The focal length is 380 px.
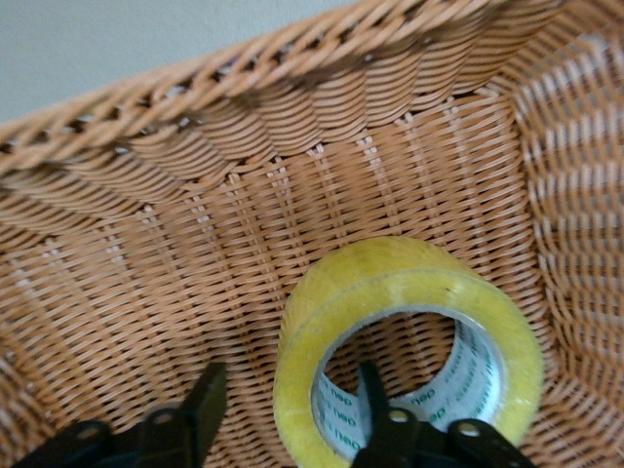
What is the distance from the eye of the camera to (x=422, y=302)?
0.459 ft

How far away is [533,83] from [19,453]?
296 millimetres

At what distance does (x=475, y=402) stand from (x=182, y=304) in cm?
14.8

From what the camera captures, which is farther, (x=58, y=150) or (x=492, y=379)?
(x=492, y=379)

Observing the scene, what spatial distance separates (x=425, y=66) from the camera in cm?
14.3

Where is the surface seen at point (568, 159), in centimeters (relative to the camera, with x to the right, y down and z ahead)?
(11.2, -3.5, 16.6)

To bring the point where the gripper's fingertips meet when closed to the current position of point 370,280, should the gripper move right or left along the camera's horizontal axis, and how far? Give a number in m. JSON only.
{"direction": "right", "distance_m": 0.030}

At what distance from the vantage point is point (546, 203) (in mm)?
183

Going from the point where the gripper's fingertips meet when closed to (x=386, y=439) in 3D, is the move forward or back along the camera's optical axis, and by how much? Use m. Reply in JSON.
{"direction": "back", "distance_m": 0.064}

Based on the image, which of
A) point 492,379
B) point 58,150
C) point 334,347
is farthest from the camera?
point 492,379

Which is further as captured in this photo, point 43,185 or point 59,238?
point 59,238

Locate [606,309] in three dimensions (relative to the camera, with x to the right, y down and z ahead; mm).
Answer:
(138, 34, 177)

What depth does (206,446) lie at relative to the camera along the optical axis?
13.4cm

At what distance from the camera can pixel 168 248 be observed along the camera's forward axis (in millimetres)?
183

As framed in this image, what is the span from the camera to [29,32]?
0.522 feet

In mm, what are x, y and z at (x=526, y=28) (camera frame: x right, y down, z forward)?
(78, -77, 138)

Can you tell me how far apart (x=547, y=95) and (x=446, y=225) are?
0.07 m

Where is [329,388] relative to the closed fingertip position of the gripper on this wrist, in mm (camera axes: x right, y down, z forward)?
(18, 16, 33)

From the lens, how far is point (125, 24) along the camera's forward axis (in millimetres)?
161

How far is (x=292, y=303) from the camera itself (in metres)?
0.17

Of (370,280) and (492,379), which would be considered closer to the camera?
(370,280)

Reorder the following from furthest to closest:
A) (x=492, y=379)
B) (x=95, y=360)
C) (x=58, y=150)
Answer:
(x=95, y=360) → (x=492, y=379) → (x=58, y=150)

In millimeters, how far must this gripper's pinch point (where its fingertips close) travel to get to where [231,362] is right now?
49

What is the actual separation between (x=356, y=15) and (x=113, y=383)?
0.670 ft

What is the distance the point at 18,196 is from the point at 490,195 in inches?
8.00

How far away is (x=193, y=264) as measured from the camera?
185 millimetres
